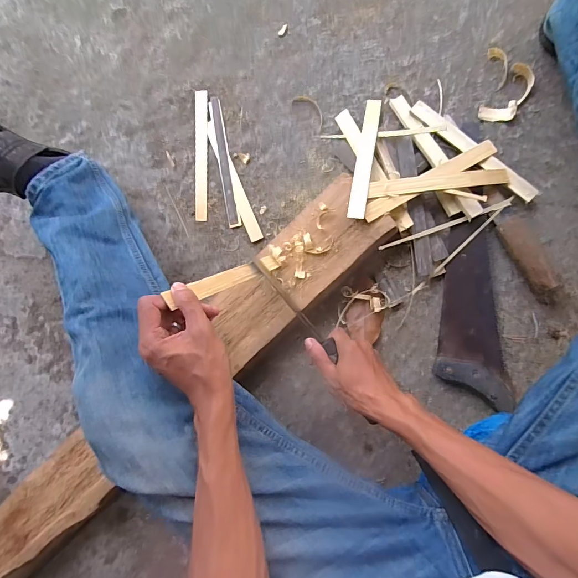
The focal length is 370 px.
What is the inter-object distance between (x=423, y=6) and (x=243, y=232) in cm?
46.2

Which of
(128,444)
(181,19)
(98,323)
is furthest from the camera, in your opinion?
(181,19)

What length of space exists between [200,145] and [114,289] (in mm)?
307

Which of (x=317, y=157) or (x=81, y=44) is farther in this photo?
(x=81, y=44)

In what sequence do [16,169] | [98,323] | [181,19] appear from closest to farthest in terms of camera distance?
[98,323], [16,169], [181,19]

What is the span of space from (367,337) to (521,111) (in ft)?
1.376

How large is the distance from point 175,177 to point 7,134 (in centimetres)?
24.3

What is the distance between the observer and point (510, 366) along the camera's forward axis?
561mm

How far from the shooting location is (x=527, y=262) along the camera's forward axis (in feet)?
1.736

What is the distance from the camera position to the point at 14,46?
701 mm

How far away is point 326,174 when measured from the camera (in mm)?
611

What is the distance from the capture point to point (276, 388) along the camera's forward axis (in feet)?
2.036

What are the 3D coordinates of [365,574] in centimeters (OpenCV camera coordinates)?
(7.3, 27.4, 35.4)

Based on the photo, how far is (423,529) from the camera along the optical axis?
37.1 centimetres

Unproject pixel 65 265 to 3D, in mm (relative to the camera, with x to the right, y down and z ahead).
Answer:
(-304, -32, 503)

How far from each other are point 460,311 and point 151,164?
58.1 cm

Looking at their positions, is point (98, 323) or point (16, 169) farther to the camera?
point (16, 169)

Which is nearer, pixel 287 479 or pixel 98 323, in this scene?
pixel 287 479

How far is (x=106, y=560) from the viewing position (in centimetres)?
65.9

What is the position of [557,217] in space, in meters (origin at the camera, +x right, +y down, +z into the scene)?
(0.405, -0.108, 0.556)

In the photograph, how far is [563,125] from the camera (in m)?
0.551

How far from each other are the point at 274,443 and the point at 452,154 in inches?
19.42

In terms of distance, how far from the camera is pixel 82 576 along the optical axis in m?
0.656
